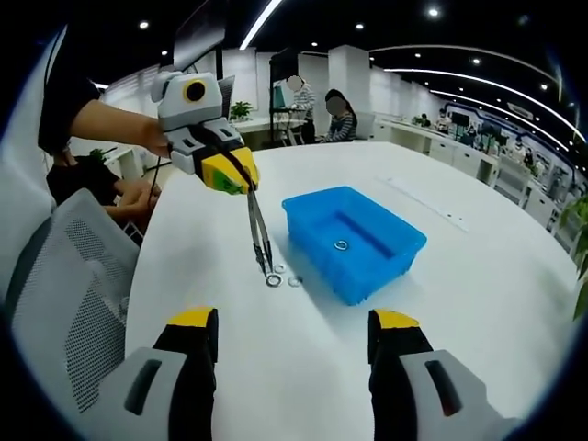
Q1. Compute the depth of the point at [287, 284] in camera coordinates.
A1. I'd estimate 21.8 centimetres.

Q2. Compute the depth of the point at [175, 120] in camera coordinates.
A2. I'd estimate 16.1 centimetres.

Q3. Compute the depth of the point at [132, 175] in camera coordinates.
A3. I'd estimate 278.6 centimetres.

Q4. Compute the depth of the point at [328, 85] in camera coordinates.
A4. I'd estimate 387.7 centimetres.

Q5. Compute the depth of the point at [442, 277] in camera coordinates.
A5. I'd estimate 20.4 centimetres.

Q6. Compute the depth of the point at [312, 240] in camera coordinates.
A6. I'd estimate 22.2 centimetres.

